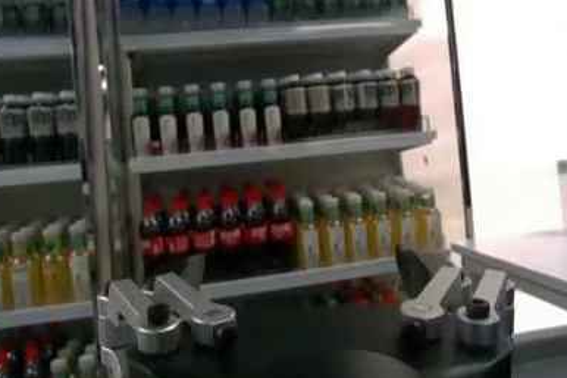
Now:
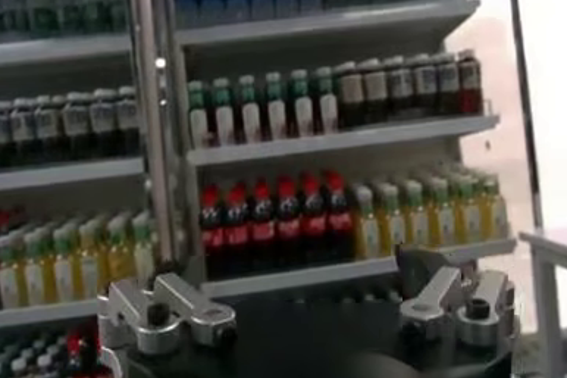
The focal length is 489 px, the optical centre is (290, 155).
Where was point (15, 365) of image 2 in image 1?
out of view
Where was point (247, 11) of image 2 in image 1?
[194, 20]
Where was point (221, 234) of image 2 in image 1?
[161, 243]
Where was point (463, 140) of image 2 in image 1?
[403, 154]
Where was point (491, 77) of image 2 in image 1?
[429, 94]
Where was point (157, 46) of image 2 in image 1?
[100, 51]
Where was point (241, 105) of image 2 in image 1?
[185, 113]
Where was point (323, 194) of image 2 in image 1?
[266, 204]
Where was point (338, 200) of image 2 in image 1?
[280, 210]
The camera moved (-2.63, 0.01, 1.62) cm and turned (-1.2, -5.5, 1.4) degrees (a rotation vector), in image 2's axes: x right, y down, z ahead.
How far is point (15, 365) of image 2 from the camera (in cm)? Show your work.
In image 1: out of view, so can't triangulate
Depth ~ 127.4 cm
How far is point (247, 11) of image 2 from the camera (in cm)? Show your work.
In image 1: (194, 20)
Lens distortion: small
Without the rotation = (194, 20) rotated by (1.2, 5.5, -1.4) degrees = (238, 13)
Parallax in x = 238 - 247 = -9 px, too small to triangulate
Depth ~ 140.2 cm
